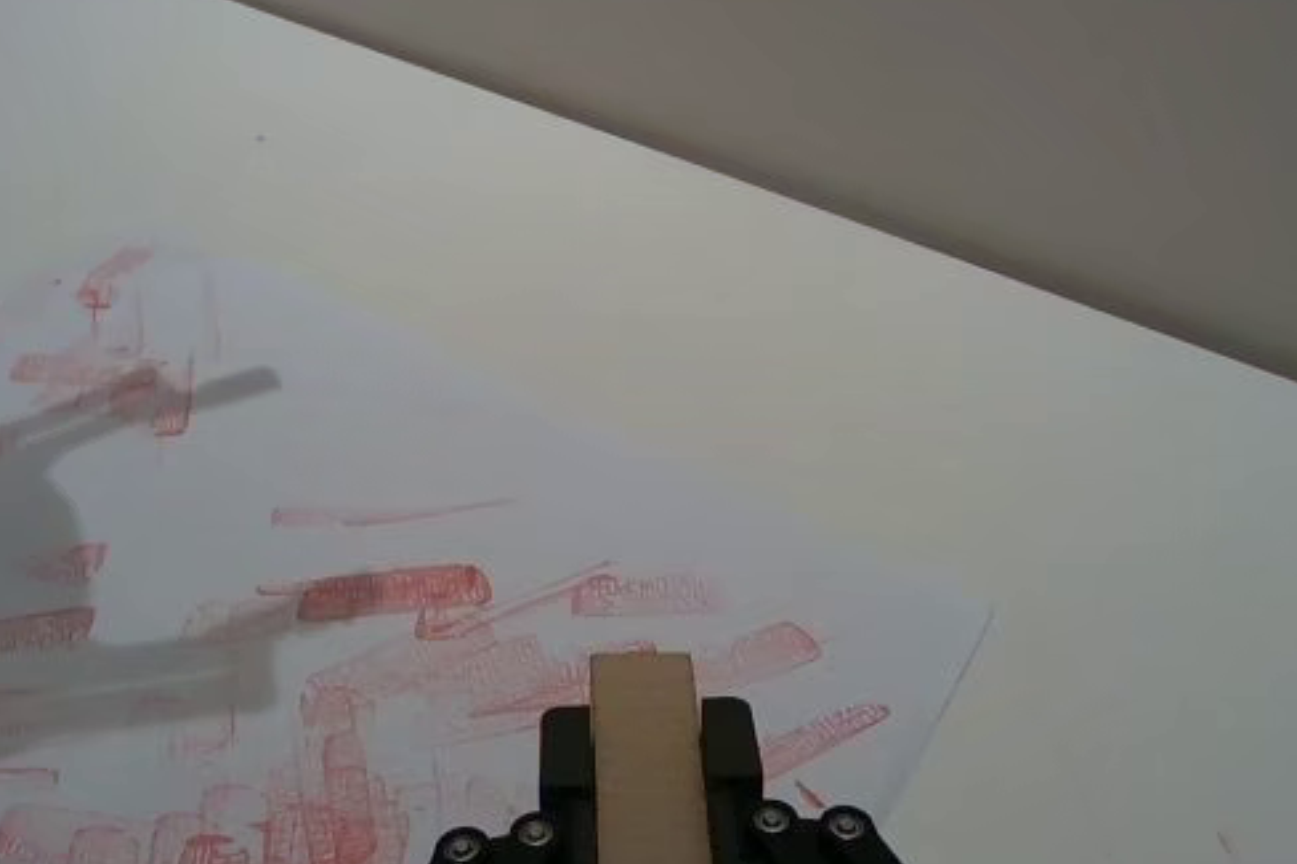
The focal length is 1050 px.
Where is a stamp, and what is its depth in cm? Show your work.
Location: (647, 798)
Opposite edges: (593, 802), (704, 799)
Size in the image = sqrt((704 - 593)^2 + (802 - 799)^2) = 111 px
Physical size: about 1.7 cm
Depth = focal length * physical size / size in the image = 1050 * 1.7 / 111 = 16.1 cm
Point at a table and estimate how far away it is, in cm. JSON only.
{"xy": [1154, 501], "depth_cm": 25.6}
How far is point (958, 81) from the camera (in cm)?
31.8
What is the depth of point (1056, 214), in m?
0.324
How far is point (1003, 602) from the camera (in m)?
0.234
